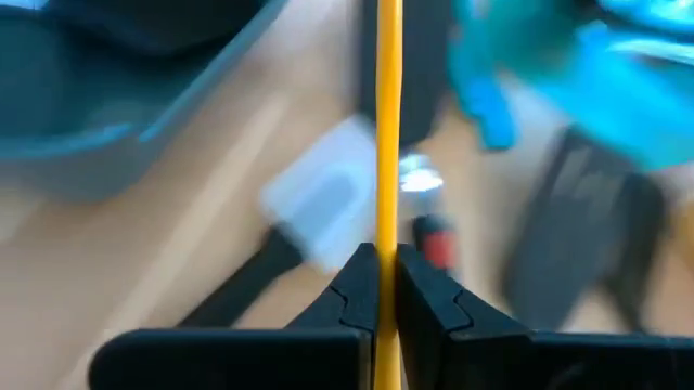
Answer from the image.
Which is at less depth: pixel (x=647, y=134) or pixel (x=104, y=187)?
pixel (x=104, y=187)

Pixel (x=631, y=193) and pixel (x=330, y=269): which one is nearer to the camera?
pixel (x=330, y=269)

Checking: how far is pixel (x=500, y=102) from my camera right now?
286 mm

Answer this for the image: pixel (x=635, y=118) closer to the camera than pixel (x=565, y=226)? Return a boolean.
false

Report the point-to-point distance between pixel (x=565, y=226) and pixel (x=635, y=118).
174 mm

